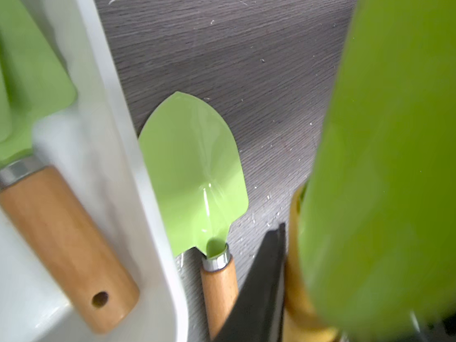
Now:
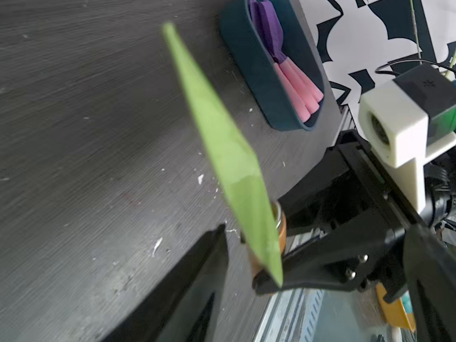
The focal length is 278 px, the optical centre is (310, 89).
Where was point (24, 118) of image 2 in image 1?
[224, 50]
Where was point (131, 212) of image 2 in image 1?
[284, 156]
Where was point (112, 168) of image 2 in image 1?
[275, 111]
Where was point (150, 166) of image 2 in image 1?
[302, 117]
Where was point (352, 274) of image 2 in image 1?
moved
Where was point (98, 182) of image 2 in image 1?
[265, 120]
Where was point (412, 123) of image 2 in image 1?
moved
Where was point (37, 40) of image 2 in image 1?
out of view
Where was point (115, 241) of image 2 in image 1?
[271, 177]
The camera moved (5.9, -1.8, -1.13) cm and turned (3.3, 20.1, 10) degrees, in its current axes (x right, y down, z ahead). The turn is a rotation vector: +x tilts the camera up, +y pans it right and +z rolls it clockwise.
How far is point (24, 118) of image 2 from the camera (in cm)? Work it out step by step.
Match in image 1: (224, 50)
Lens distortion: small
With the camera's turn undone = (224, 50) rotated by (-3.3, -20.1, -10) degrees = (94, 88)
Parallax in x = 94 - 24 = 70 px
Pixels from centre = 94 - 310 = -216 px
Depth = (focal length * move right - pixels from centre * move ahead) / parallax = (278 * 5.9 - (-216) * (-1.13)) / 70 = (1640.2 - 244.08) / 70 = 1396.12 / 70 = 19.9 cm
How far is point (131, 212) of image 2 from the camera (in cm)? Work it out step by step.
Match in image 1: (284, 156)
Lens distortion: small, but non-square pixels can throw off triangulation
Depth by eye: about 24.4 cm
